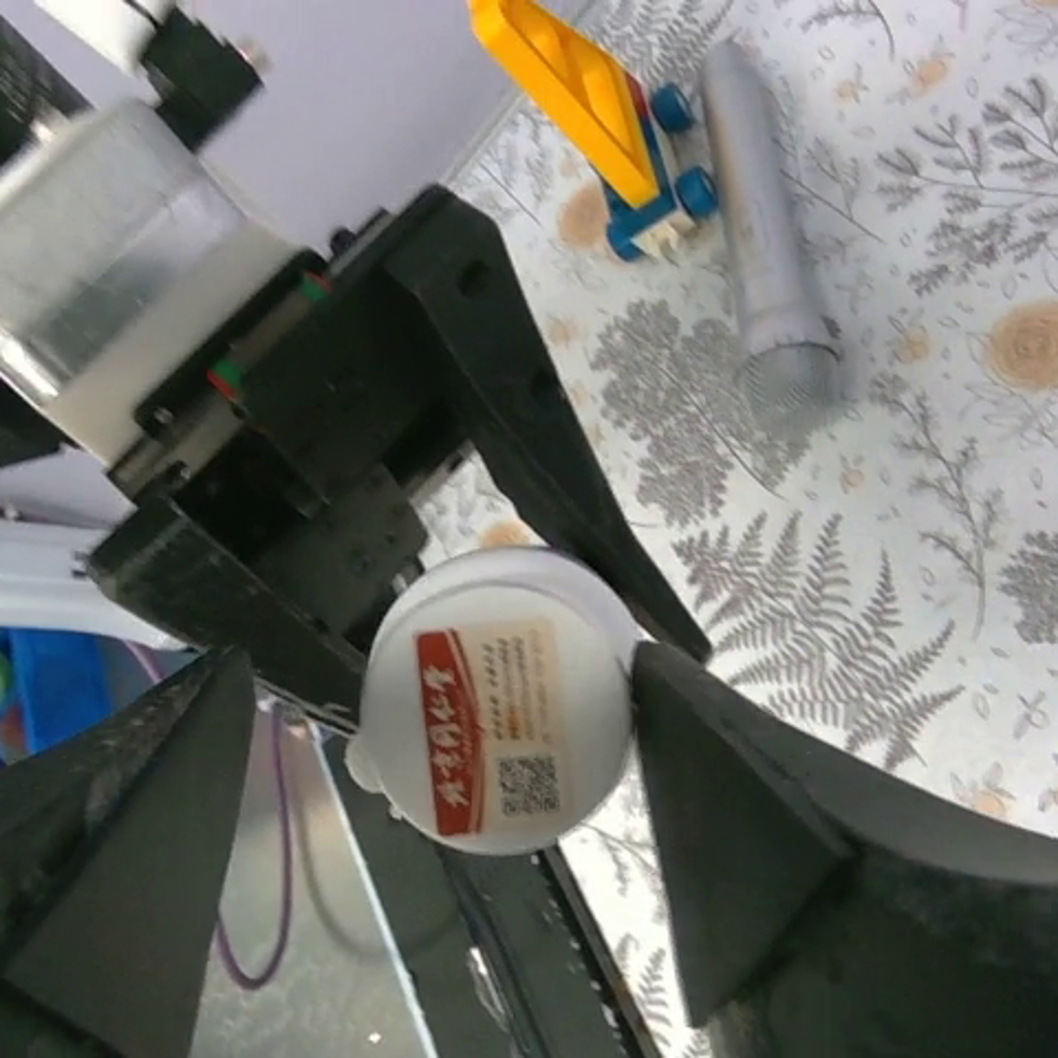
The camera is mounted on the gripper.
Is the white pill bottle narrow enough to fit between fingers that open to 2.4 cm?
=> No
Determine whether the grey cylinder is down or up from the white pill bottle in the image.
=> Up
Along the camera's depth axis, is the grey cylinder closer or farther than the white pill bottle?
=> Farther
